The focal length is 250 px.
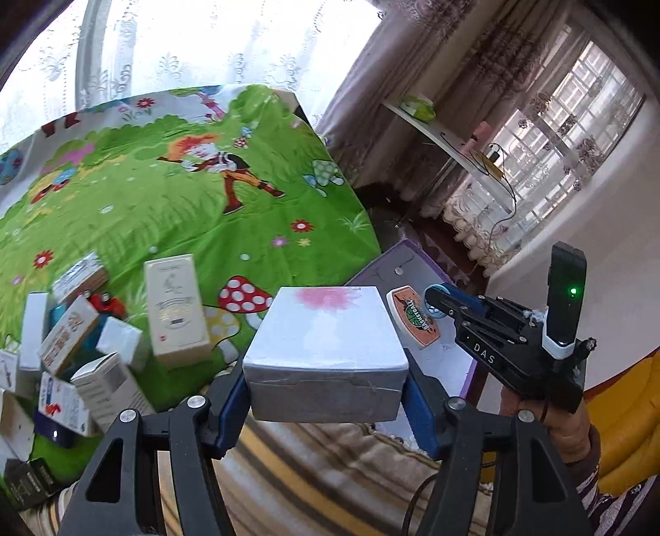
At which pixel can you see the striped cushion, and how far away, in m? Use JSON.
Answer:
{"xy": [314, 466], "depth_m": 0.139}

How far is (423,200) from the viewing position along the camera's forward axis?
49.81 inches

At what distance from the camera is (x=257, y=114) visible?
43.5cm

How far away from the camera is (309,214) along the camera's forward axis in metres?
0.396

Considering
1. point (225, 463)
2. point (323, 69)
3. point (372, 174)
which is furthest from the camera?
point (372, 174)

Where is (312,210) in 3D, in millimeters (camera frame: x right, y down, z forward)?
(-22, -122, 399)

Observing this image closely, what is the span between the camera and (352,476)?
13.7cm

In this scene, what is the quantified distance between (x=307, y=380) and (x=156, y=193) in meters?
0.372

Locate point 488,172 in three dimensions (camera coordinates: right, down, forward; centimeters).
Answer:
(75.6, -52.6, 91.8)

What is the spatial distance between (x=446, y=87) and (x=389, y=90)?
64.6 cm

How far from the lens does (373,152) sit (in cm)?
123.3

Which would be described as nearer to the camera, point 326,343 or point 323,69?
point 326,343

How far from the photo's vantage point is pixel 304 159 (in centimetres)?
42.2

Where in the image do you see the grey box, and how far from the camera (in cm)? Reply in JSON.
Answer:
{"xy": [324, 351], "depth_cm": 9.7}

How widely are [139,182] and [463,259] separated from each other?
1.869 metres

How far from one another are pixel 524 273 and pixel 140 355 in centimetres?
166.8

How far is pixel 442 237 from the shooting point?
1719mm

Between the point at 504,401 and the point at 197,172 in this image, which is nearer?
the point at 504,401

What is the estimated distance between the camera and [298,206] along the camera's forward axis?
396 mm
